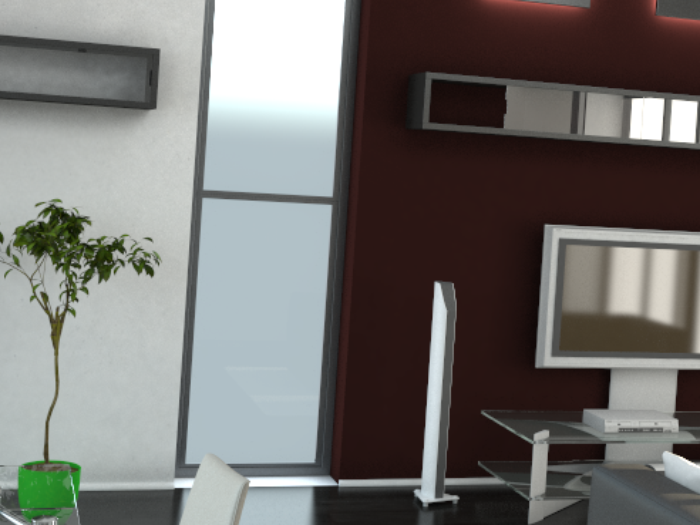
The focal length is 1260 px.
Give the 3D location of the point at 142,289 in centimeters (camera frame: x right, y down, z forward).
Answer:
(-108, 14, 667)

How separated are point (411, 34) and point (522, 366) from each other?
1998 mm

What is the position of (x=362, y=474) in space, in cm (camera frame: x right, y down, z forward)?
(7, 117, 708)

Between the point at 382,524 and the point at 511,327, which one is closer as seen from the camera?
the point at 382,524

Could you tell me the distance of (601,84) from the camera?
723 centimetres

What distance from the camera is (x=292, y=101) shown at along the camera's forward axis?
22.9 ft

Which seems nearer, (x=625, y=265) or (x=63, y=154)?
(x=63, y=154)

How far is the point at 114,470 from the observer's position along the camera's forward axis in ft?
22.1

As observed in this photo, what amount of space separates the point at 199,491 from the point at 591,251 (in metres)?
4.06

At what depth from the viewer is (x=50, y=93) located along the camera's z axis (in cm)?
616

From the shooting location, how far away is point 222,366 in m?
7.04

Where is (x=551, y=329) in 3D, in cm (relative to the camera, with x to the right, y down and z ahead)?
(113, 37, 708)

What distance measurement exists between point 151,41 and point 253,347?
5.82 feet

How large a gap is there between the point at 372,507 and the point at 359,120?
207cm

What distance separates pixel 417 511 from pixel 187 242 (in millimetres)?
1843

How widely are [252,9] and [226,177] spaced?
36.7 inches

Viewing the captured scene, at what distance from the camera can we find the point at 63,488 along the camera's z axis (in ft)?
13.1

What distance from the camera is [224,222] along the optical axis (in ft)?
22.8

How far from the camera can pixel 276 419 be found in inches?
282

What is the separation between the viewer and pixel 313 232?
7.10 m
